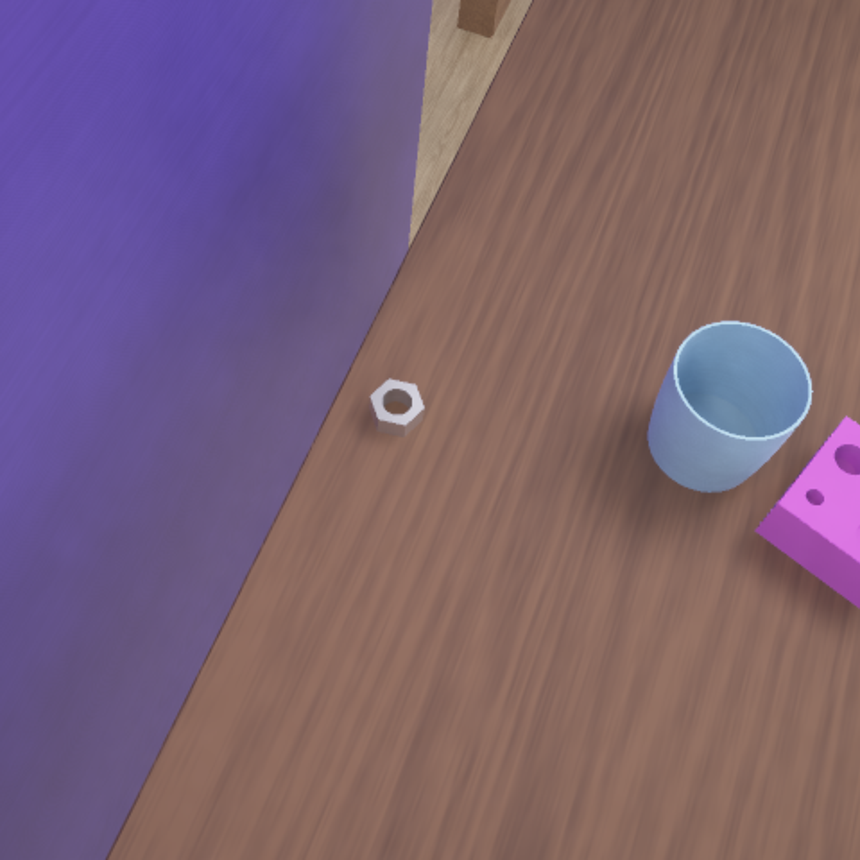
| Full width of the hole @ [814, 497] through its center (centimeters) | 1 |
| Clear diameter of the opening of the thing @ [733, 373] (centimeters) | 8 |
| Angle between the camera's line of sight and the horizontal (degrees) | 61 |
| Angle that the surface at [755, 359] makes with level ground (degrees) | 88 |
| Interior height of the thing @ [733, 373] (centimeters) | 8 |
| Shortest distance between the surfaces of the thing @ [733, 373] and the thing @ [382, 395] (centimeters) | 15 |
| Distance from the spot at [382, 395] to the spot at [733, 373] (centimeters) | 24 |
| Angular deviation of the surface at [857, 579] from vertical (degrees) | 0 |
